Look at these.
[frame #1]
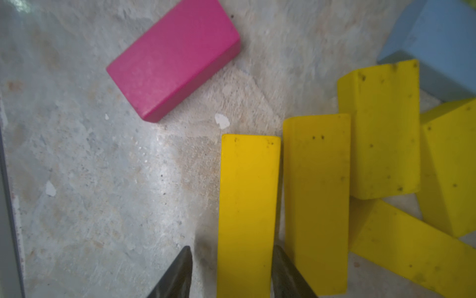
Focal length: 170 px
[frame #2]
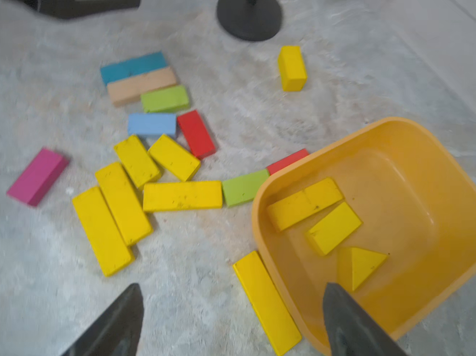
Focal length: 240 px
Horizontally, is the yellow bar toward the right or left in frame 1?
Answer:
Right
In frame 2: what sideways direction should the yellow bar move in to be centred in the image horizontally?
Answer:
Right
